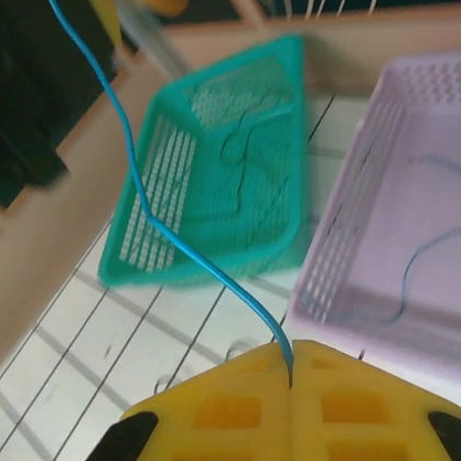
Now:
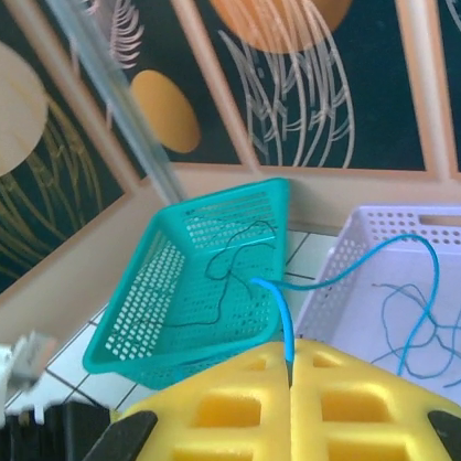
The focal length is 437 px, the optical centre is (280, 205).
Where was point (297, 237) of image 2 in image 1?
[319, 104]
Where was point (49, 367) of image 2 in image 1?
[78, 269]
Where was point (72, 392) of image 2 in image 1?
[102, 297]
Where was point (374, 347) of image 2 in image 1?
[415, 236]
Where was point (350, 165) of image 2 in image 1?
[377, 5]
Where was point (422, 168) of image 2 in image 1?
out of view
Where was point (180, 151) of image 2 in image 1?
[170, 13]
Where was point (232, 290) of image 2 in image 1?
[250, 175]
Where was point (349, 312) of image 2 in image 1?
[385, 193]
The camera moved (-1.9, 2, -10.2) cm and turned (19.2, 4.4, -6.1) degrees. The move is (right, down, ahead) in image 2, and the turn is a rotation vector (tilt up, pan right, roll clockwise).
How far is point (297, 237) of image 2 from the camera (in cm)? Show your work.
Match in image 1: (319, 104)
Lens distortion: small
Without the rotation = (319, 104) rotated by (-19.2, -4.4, 6.1) degrees = (287, 255)
Parallax in y = 255 - 237 = 18 px
Pixels from centre = 255 - 205 = 50 px
Depth = (focal length × move down - pixels from centre × move ahead) / parallax = (437 × 2 - 50 × (-10.2)) / 18 = (874 - (-510)) / 18 = 1384 / 18 = 76.9 cm
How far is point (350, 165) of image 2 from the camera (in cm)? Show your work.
Match in image 1: (377, 5)
Lens distortion: small
Without the rotation = (377, 5) rotated by (-19.2, -4.4, 6.1) degrees = (347, 173)
Parallax in y = 173 - 165 = 8 px, too small to triangulate
Depth ≈ 68.4 cm
